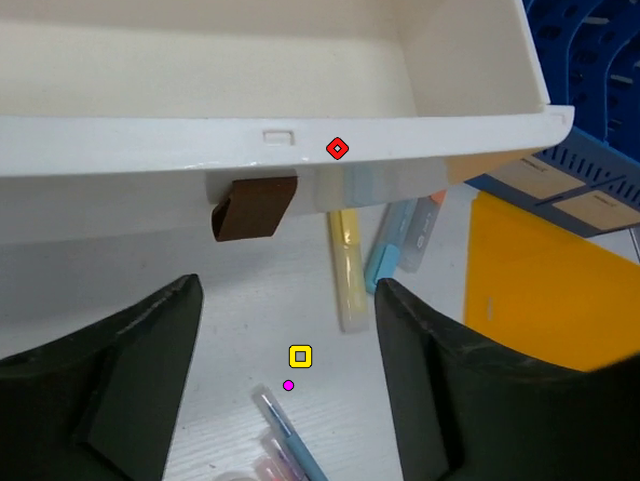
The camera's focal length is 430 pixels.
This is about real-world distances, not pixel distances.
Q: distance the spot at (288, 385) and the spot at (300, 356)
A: Approx. 0.9 inches.
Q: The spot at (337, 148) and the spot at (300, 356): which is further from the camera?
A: The spot at (300, 356).
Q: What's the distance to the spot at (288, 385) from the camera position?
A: Approx. 12.9 inches.
